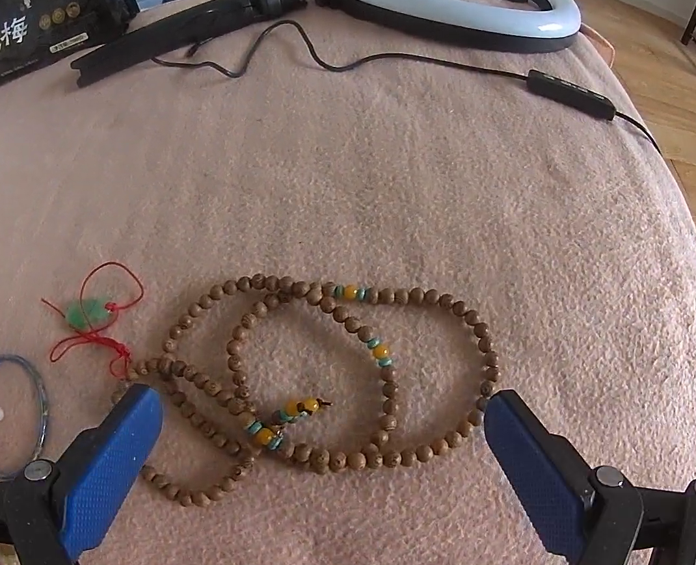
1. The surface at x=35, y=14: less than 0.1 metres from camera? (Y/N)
N
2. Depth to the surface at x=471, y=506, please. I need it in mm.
134 millimetres
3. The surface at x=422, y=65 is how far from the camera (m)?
0.248 metres
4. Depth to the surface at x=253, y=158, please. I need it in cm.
21.1 centimetres
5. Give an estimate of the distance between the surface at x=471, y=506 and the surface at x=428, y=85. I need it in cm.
23.9 centimetres
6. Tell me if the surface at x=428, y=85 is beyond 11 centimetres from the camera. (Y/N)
Y
